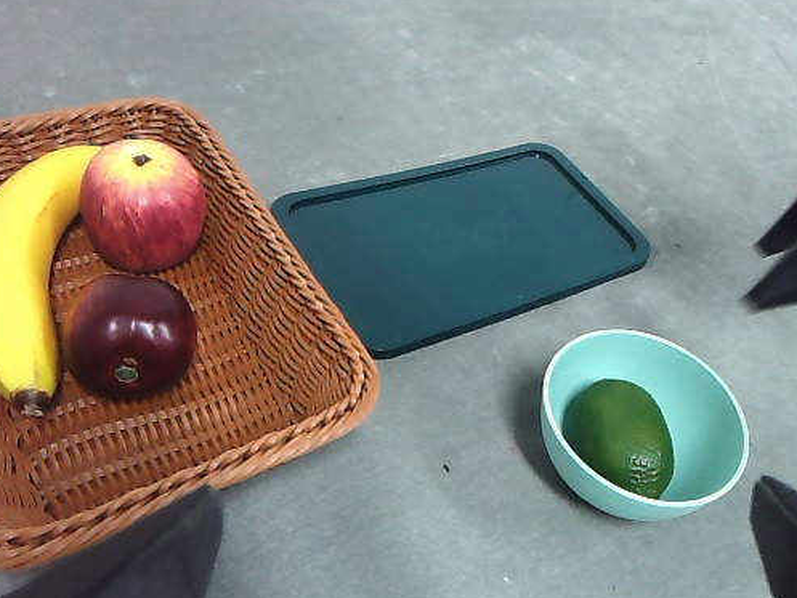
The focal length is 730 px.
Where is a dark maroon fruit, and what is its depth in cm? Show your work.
Location: (127, 332)
Opposite edges: (131, 276), (131, 400)
Span in the image = 400 - 276 = 124 px
Real span ≈ 6.5 cm
Distance = focal length * real span / span in the image = 730 * 6.5 / 124 = 38.3 cm
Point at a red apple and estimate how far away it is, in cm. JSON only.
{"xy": [143, 207], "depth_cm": 41.7}
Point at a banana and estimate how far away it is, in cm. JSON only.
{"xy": [8, 271], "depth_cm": 38.9}
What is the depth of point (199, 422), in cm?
40.1
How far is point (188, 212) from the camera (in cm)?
43.7
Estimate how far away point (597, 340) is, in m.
0.448
